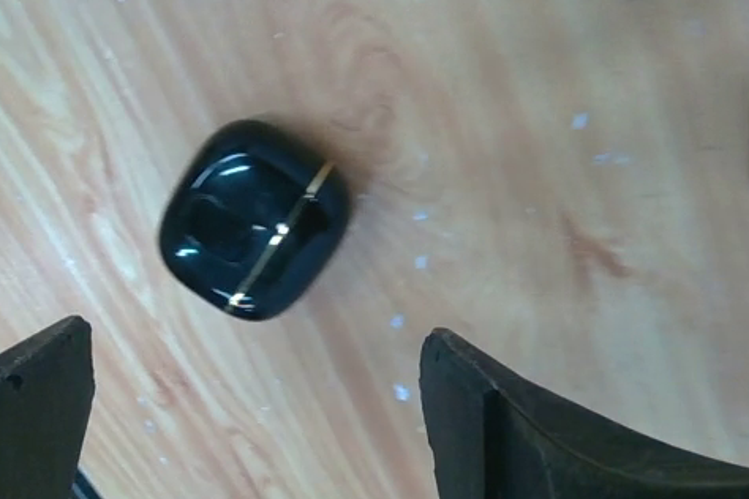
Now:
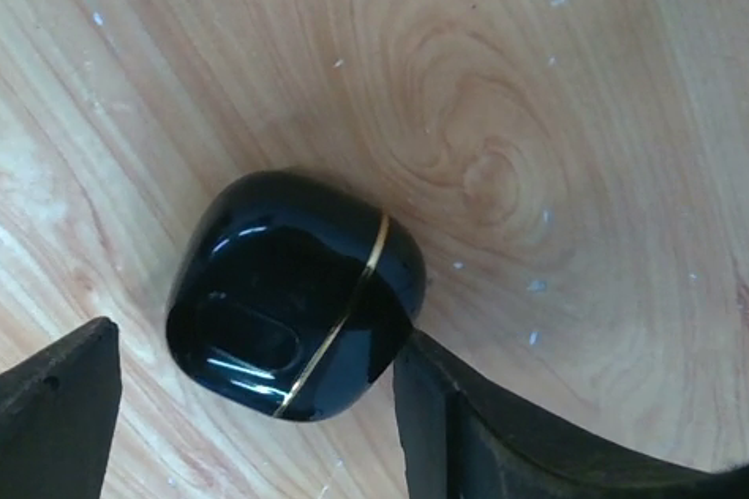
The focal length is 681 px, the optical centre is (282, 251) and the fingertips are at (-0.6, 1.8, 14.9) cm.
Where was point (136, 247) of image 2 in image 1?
[131, 174]
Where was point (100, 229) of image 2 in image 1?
[105, 159]
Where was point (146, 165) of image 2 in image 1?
[143, 107]
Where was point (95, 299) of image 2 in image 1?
[96, 218]
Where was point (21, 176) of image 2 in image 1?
[53, 114]
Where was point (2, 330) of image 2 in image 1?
[21, 246]
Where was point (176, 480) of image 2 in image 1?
[144, 399]
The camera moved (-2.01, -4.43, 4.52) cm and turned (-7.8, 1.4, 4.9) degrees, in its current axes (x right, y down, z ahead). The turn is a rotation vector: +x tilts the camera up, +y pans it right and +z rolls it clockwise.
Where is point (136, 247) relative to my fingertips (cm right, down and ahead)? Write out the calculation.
Same point in image 1: (131, 174)
Lens distortion: small
With the camera's turn undone = (131, 174) rotated by (7.8, -1.4, -4.9) degrees = (99, 92)
Parallax in y = 92 - 247 = -155 px
Pixels from centre = 92 - 251 = -159 px
Depth = (focal length * move down - pixels from centre * move ahead) / parallax = (681 * (-4.43) - (-159) * 4.52) / (-155) = (-3016.83 - (-718.68)) / (-155) = -2298.15 / (-155) = 14.8 cm
Right of the camera = (x - centre x) * depth / focal length = (136 - 282) * 14.8 / 681 = -3.2 cm
Down from the camera = (y - centre y) * depth / focal length = (247 - 251) * 14.8 / 681 = -0.1 cm
From the fingertips = (right, down, depth) - fingertips = (-3.2, -0.1, 14.8) - (-0.6, 1.8, 14.9) = (-2.6, -1.9, -0.1) cm
Between the fingers? maybe
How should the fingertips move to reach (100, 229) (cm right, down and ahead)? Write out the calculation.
Same point in image 1: (105, 159)
Lens distortion: small
With the camera's turn undone = (105, 159) rotated by (7.8, -1.4, -4.9) degrees = (71, 78)
Parallax in y = 78 - 229 = -151 px
Pixels from centre = 78 - 251 = -173 px
Depth = (focal length * move down - pixels from centre * move ahead) / parallax = (681 * (-4.43) - (-173) * 4.52) / (-151) = (-3016.83 - (-781.96)) / (-151) = -2234.87 / (-151) = 14.8 cm
Right of the camera = (x - centre x) * depth / focal length = (100 - 282) * 14.8 / 681 = -4.0 cm
Down from the camera = (y - centre y) * depth / focal length = (229 - 251) * 14.8 / 681 = -0.5 cm
From the fingertips = (right, down, depth) - fingertips = (-4.0, -0.5, 14.8) - (-0.6, 1.8, 14.9) = (-3.4, -2.3, -0.1) cm
Between the fingers? no
